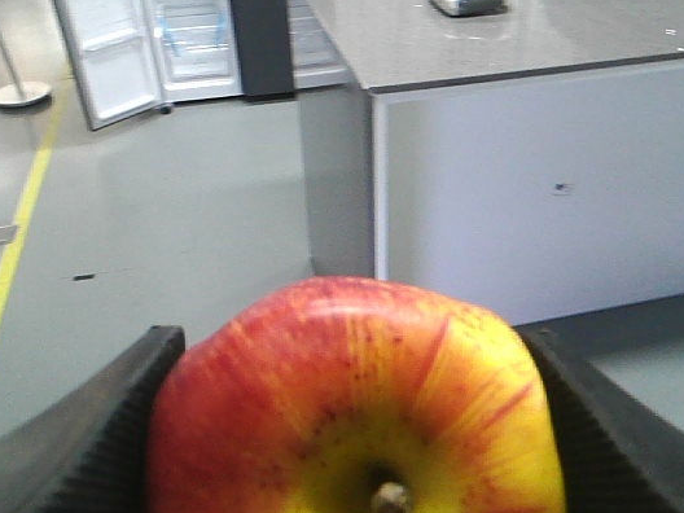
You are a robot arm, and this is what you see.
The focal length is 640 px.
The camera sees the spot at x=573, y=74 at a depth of 1.03 meters.
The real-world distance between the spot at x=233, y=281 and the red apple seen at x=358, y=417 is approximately 1.99 meters.
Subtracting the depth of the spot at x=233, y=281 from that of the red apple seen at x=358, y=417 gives -1.96 meters.
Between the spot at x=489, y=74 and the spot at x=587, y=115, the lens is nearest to the spot at x=489, y=74.
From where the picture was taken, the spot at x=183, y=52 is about 3.05 meters away.
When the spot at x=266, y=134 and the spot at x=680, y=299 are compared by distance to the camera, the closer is the spot at x=680, y=299.
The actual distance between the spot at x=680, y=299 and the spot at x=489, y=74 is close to 1.23 meters.
